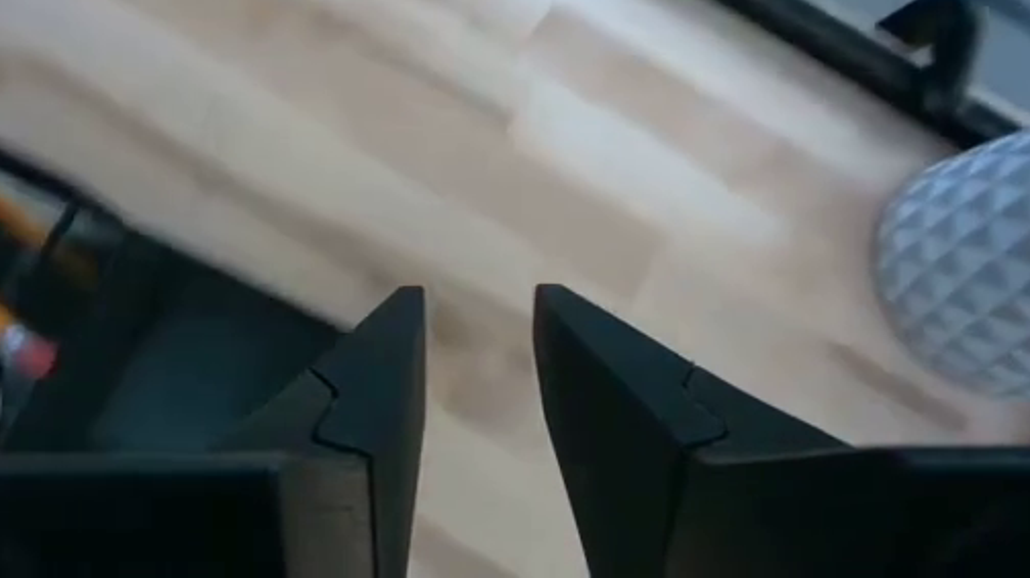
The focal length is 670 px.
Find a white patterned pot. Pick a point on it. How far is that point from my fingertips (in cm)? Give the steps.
Where the fingertips would meet: at (494, 321), depth ≈ 10.9 cm
White patterned pot: at (979, 270), depth ≈ 29.0 cm
Ahead = object depth - fingertip depth = 29.0 - 10.9 = 18.1 cm
Right of the fingertips ≈ 23.2 cm
Down from the fingertips ≈ 0.9 cm
Total distance = sqrt(ahead^2 + right^2 + down^2) = sqrt(18.1^2 + 23.2^2 + 0.9^2) = 29.4 cm
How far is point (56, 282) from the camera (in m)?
0.29
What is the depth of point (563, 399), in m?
0.09
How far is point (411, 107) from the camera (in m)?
0.34
